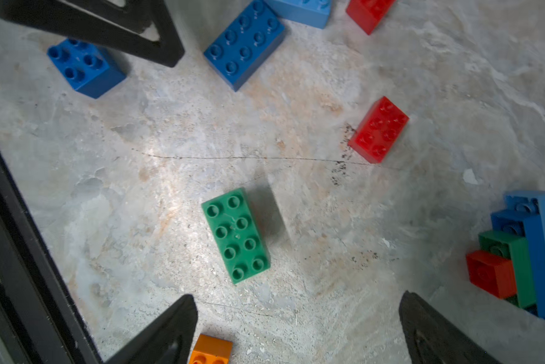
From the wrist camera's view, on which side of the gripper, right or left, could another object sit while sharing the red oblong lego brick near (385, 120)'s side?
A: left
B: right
B
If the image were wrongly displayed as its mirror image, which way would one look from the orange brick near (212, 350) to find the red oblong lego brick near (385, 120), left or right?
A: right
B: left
B
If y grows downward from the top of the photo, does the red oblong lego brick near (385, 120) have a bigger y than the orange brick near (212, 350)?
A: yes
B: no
B
